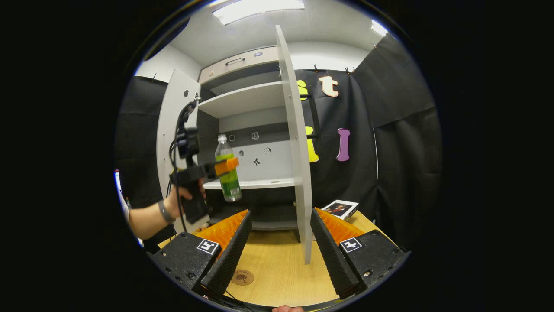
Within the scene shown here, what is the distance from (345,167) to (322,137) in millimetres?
351

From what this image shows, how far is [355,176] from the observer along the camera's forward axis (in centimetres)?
105.2

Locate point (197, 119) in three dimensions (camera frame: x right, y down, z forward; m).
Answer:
(-0.403, -0.220, 0.569)

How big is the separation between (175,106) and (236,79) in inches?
13.33

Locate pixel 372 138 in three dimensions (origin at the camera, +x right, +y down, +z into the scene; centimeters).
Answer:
(91.3, -23.3, 110.3)

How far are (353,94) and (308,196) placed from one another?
1.410 meters

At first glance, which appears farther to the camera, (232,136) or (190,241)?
(232,136)

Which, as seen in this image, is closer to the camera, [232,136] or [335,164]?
[232,136]

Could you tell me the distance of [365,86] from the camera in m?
1.065

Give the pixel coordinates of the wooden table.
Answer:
(281, 268)

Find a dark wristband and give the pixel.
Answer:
(164, 212)

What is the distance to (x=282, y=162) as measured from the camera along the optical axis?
70.8 centimetres

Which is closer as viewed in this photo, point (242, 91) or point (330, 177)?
point (242, 91)

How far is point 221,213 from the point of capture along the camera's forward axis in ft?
2.063

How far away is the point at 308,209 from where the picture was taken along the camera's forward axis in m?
0.198

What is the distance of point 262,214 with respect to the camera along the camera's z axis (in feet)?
2.032

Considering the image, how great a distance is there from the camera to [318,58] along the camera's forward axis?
1.121m

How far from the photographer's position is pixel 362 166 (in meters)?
1.066

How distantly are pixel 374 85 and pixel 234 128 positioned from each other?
1411mm
